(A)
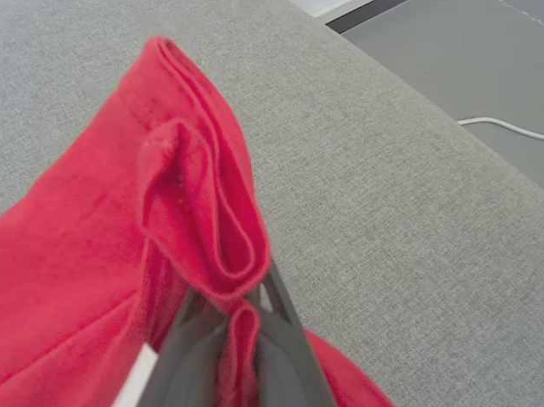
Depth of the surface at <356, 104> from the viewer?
10.2 in
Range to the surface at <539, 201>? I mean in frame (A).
9.0 in
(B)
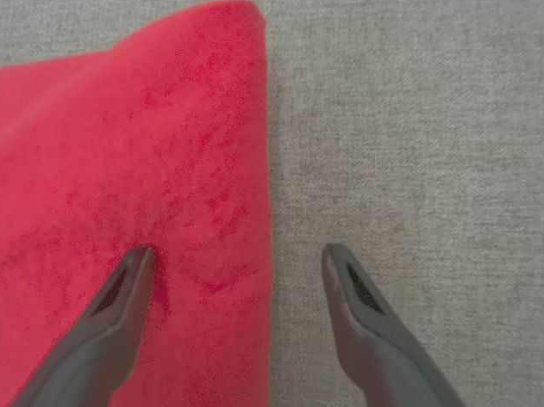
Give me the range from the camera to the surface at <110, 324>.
3.2 in
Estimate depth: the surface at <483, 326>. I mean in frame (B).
4.7 in
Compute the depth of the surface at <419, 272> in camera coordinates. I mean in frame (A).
7.6 in
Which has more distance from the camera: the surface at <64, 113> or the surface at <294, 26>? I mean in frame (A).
The surface at <294, 26>
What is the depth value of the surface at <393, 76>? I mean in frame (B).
5.4 in
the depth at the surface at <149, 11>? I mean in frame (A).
12.5 in
